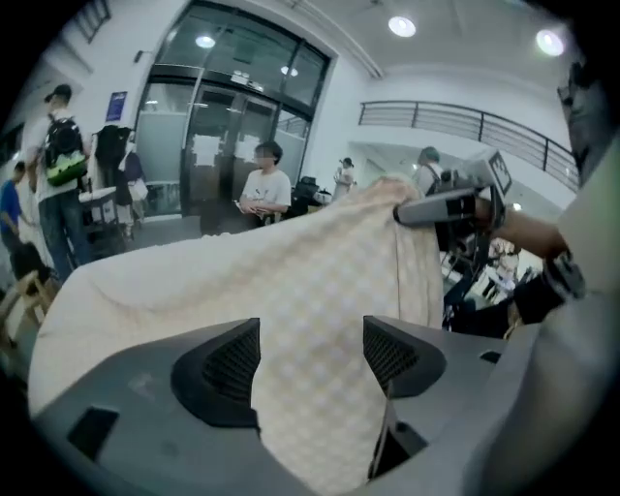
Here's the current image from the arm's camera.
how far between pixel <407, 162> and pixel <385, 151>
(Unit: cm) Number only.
77
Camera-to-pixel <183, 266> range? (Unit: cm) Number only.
30
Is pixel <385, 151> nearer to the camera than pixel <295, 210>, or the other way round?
pixel <295, 210>
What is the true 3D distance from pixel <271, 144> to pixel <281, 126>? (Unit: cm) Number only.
223
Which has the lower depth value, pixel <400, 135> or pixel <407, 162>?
pixel <400, 135>
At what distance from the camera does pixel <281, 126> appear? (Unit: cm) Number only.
256
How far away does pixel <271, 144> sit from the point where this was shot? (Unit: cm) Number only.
111
